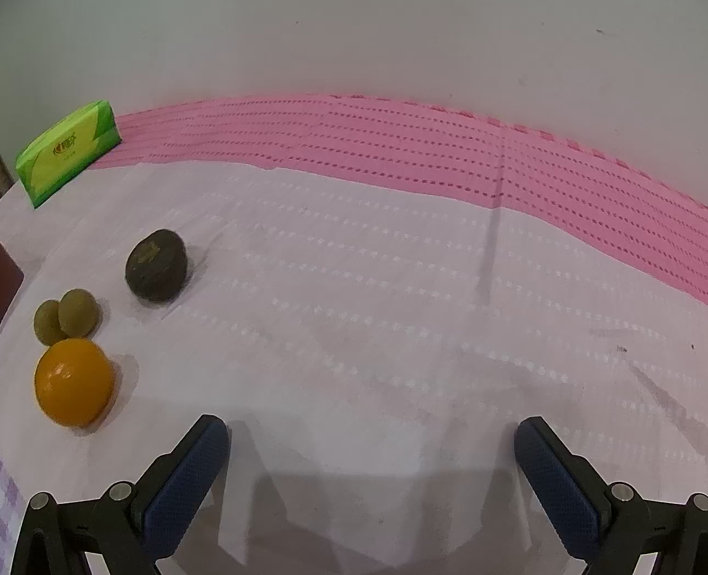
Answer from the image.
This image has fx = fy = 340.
As for the dark round fruit at (156, 265) and pixel (569, 453), the farther away is the dark round fruit at (156, 265).
Pixel (509, 348) lies at roughly 12 cm from the camera.
Pixel (653, 358) lies at roughly 11 cm from the camera.
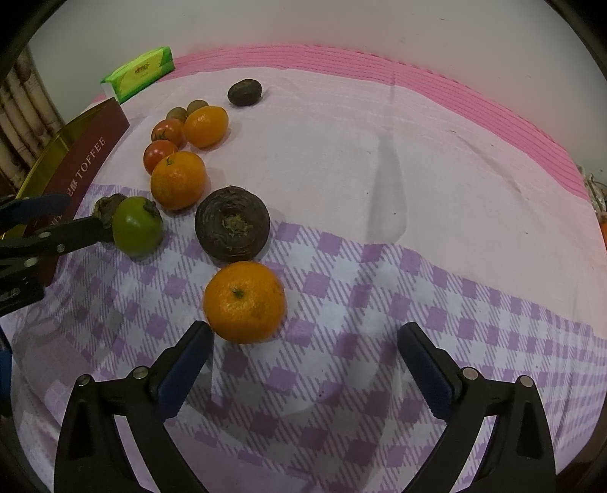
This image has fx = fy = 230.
As for the orange at (244, 301) and the pink mat at (417, 76), the farther away is the pink mat.
The cloth at (417, 189) lies at roughly 15 cm from the camera.
The green tomato at (137, 225) lies at roughly 11 cm from the camera.
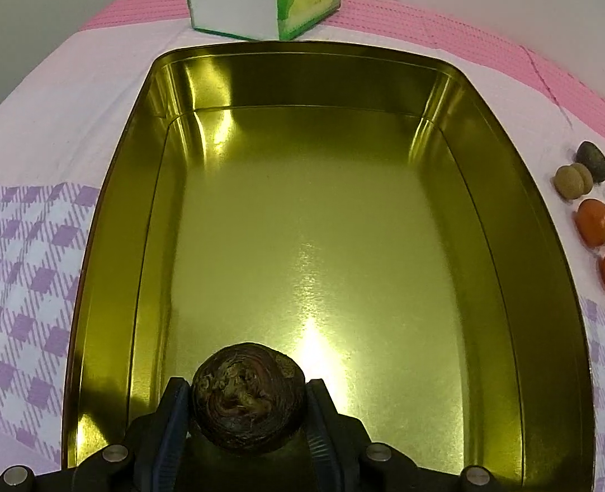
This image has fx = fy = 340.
As for pixel (237, 20) and pixel (433, 438), the farther away is pixel (237, 20).
Pixel (243, 377) lies at roughly 10 cm from the camera.
The gold tin at (114, 255) lies at roughly 11 cm from the camera.
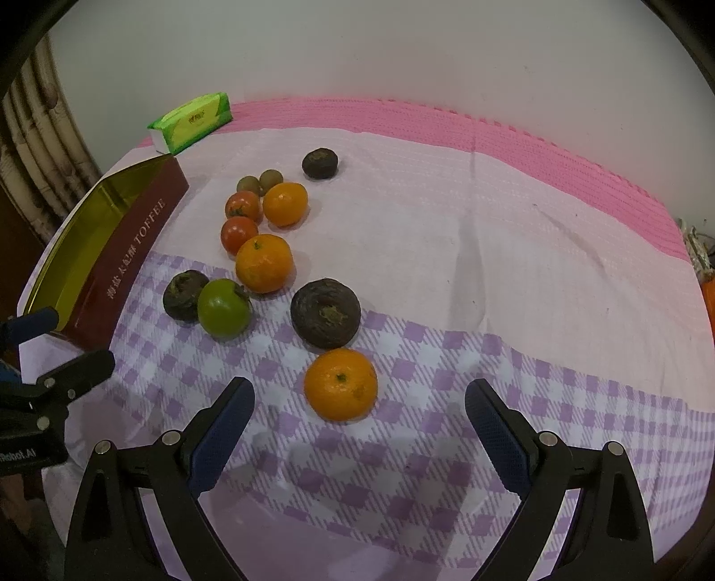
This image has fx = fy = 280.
As for the green fruit at (224, 309) and pixel (171, 113), the farther away is pixel (171, 113).
The table at (492, 250) lies at roughly 20 cm from the camera.
Pixel (264, 216) lies at roughly 23 cm from the camera.
